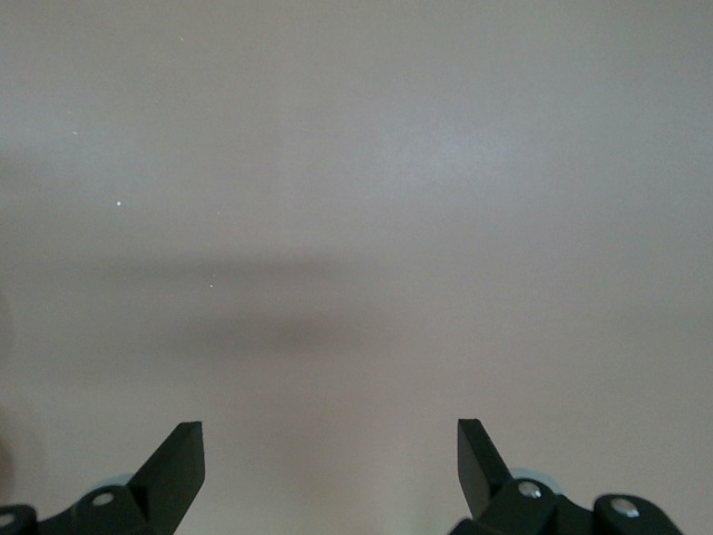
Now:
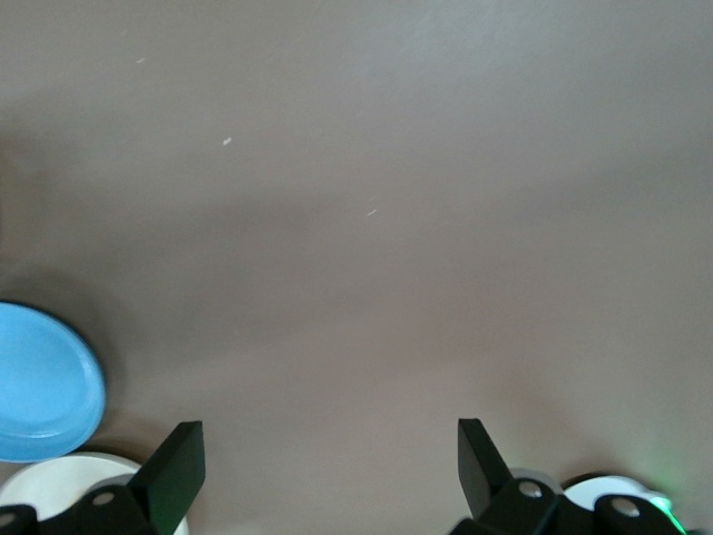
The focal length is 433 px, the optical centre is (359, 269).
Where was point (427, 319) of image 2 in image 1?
[236, 378]
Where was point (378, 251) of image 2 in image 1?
[209, 312]
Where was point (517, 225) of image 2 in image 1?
[321, 324]
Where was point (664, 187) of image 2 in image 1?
[441, 328]
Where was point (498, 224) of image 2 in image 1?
[306, 319]
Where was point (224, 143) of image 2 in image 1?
[117, 200]
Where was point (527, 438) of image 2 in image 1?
[301, 510]
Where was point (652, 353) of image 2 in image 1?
[419, 465]
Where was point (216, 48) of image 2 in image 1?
[129, 136]
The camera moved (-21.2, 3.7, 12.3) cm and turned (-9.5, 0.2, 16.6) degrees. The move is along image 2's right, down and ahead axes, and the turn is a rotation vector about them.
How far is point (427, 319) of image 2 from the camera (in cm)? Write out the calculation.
In image 1: (236, 378)
Lens distortion: small
Without the rotation = (236, 378) rotated by (9.5, -0.2, -16.6) degrees = (263, 335)
Shift in x = 263 - 427 = -164 px
Pixels from centre = 263 - 359 = -96 px
Depth = (focal length · move right - pixels from centre · move ahead) / shift = (433 · (-21.2) - (-96) · 12.3) / (-164) = (-9179.6 - (-1180.8)) / (-164) = -7998.8 / (-164) = 48.8 cm
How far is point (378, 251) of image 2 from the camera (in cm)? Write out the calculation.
In image 1: (209, 312)
Lens distortion: small
Without the rotation = (209, 312) rotated by (9.5, -0.2, -16.6) degrees = (217, 282)
Shift in x = 217 - 378 = -161 px
Pixels from centre = 217 - 359 = -142 px
Depth = (focal length · move right - pixels from centre · move ahead) / shift = (433 · (-21.2) - (-142) · 12.3) / (-161) = (-9179.6 - (-1746.6)) / (-161) = -7433 / (-161) = 46.2 cm
